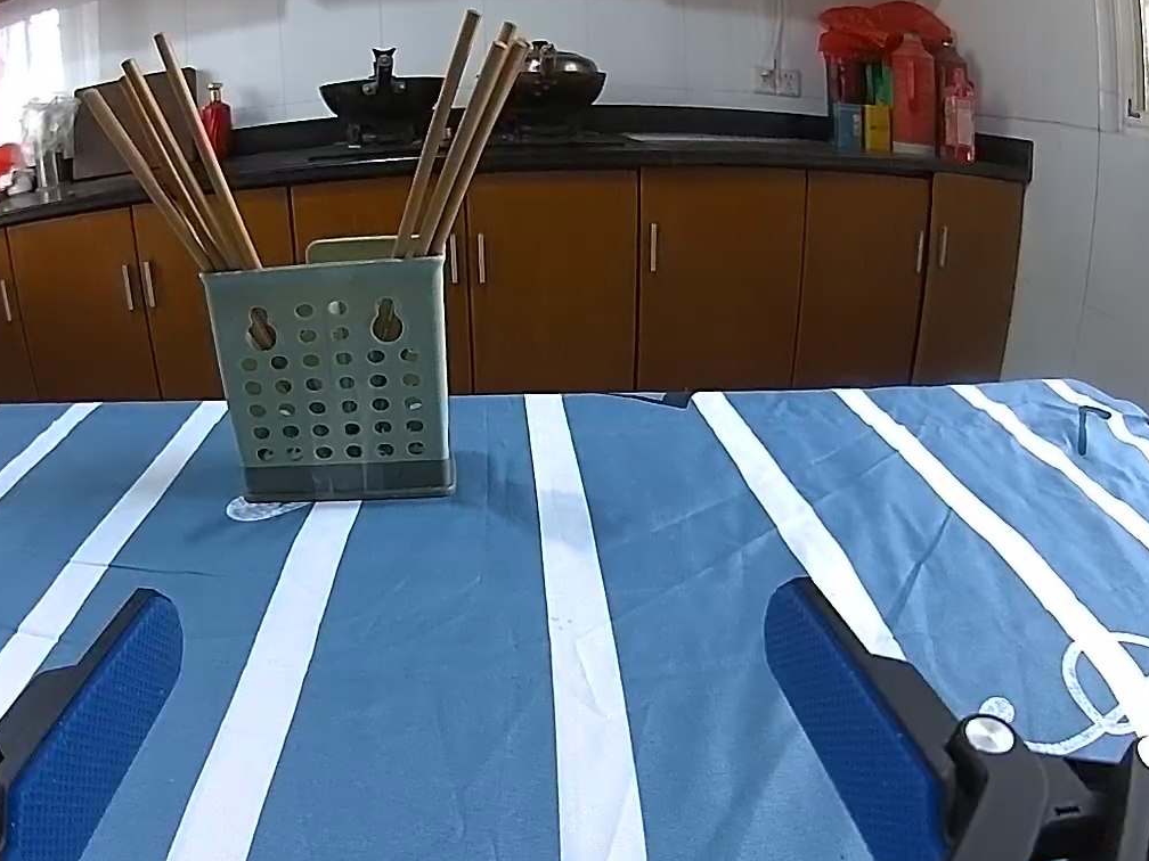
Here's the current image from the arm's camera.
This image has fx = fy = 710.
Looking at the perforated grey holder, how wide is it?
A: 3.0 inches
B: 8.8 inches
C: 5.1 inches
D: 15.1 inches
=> C
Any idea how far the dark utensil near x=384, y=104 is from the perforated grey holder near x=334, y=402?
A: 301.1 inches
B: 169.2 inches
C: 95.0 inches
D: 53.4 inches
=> D
